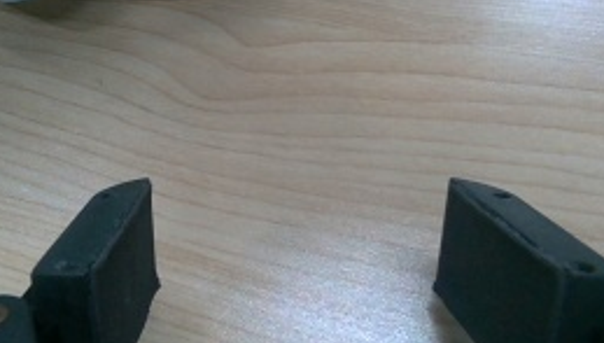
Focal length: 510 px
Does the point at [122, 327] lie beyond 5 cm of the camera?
Yes
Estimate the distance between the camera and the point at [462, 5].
16.7 cm from the camera.
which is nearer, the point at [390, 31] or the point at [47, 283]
The point at [47, 283] is closer to the camera.
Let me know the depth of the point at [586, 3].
I'd estimate 16.2 cm.
